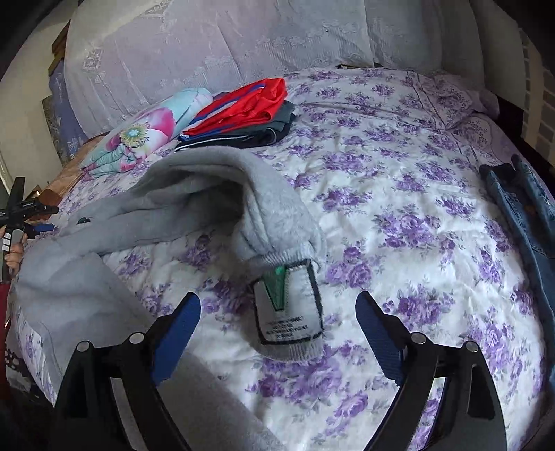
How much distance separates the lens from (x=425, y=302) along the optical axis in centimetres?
14.2

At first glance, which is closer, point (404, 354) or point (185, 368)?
point (404, 354)

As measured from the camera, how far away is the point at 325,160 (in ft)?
1.069

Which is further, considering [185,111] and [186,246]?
[185,111]

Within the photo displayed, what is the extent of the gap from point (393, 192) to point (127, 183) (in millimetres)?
530

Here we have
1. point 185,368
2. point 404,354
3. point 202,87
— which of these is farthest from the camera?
point 202,87

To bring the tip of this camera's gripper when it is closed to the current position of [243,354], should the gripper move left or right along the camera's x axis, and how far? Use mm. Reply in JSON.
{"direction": "left", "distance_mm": 28}

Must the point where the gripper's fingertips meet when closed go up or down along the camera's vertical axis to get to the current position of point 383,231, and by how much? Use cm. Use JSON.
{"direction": "up", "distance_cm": 4.1}

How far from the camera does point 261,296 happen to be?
124 millimetres

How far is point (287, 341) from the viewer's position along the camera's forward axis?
4.37 inches

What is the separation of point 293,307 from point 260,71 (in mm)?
765

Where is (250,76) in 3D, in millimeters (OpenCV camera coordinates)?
(-98, -566, 599)

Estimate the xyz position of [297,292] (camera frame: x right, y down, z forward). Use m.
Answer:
(0.010, 0.031, 0.113)

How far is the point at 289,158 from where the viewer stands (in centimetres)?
34.3

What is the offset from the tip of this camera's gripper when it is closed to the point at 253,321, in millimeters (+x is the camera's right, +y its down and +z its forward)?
(-22, 34, 35)

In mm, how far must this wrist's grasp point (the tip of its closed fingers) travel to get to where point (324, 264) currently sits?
76

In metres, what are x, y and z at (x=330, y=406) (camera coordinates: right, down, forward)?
(0.035, 0.116, 0.108)

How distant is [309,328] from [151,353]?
0.265 ft

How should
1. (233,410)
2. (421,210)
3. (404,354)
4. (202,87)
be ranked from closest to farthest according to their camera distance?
(404,354) < (233,410) < (421,210) < (202,87)

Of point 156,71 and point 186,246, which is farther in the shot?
point 156,71

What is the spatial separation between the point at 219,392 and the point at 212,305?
0.258 feet

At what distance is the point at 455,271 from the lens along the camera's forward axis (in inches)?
5.94

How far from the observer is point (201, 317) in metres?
0.171

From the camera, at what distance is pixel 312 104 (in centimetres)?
49.9

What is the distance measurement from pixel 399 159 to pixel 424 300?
25.5 cm

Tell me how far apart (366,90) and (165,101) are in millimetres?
644

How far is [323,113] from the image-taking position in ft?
1.489
